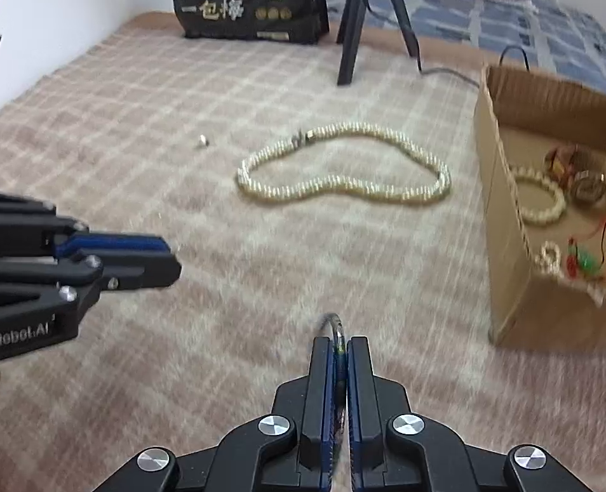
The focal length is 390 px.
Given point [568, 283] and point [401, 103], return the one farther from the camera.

That would be point [401, 103].

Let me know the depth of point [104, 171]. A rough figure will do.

Maybe 0.31 meters.

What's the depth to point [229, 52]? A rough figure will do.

Approximately 0.48 meters.

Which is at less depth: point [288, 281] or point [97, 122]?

It's point [288, 281].

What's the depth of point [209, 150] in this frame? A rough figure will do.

Roughly 0.32 meters from the viewpoint.

